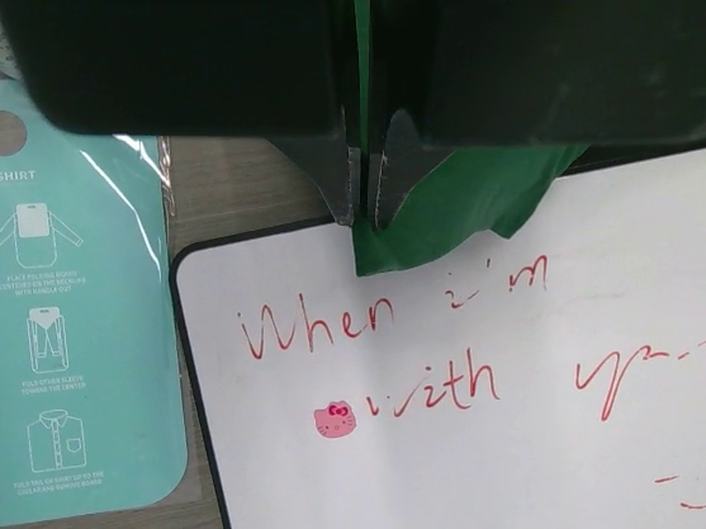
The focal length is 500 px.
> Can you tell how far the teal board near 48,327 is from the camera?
33.9 cm.
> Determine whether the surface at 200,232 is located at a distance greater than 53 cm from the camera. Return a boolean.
False
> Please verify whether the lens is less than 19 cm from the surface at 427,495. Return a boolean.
False
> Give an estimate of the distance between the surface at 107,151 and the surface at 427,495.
32.9 cm.
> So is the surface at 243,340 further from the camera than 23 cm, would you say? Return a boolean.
True
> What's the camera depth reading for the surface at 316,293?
34.2 cm.
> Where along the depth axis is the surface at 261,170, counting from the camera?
36.6 cm.
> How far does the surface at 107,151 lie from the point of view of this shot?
34.6 cm.
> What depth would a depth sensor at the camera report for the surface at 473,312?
33.4 cm.
